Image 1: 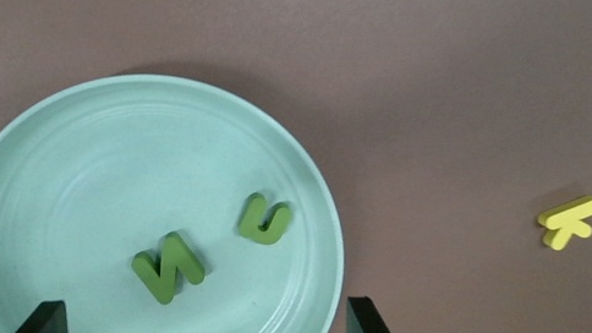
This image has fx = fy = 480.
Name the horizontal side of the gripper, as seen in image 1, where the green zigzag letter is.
left
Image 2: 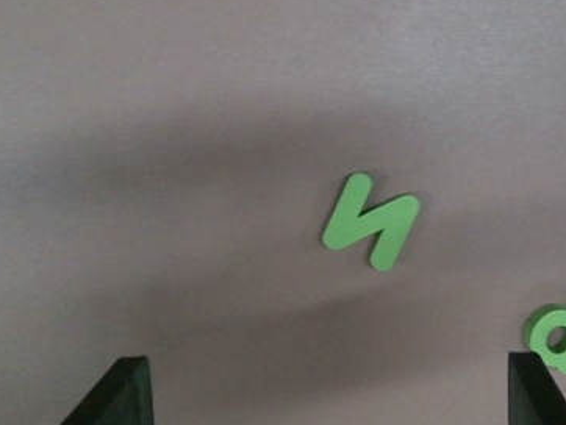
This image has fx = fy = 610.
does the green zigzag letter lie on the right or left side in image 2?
right
